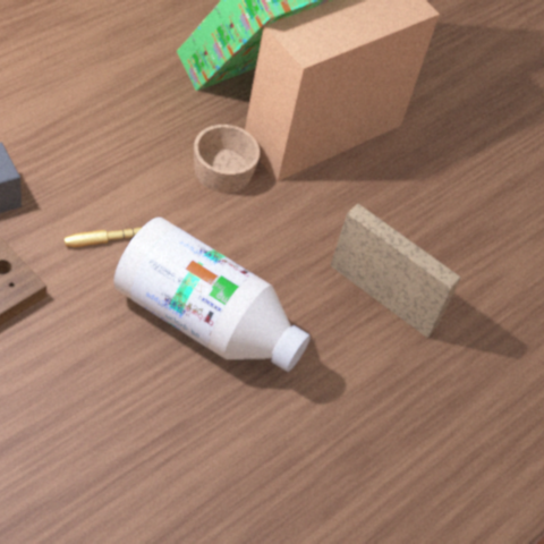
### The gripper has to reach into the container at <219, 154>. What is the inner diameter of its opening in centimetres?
4.7 cm

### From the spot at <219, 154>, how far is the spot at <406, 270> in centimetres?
20.1 cm

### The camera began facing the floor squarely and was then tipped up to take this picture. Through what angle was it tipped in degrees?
37 deg

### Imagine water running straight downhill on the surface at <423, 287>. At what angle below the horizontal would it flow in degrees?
90 deg

